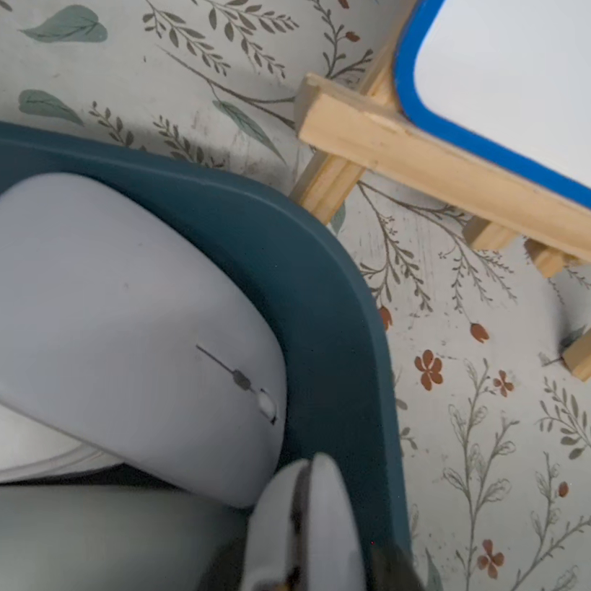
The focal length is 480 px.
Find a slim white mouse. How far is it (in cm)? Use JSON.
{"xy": [94, 323], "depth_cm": 11.3}
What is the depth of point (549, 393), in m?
0.258
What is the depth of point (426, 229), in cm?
25.6
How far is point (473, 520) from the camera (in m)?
0.214
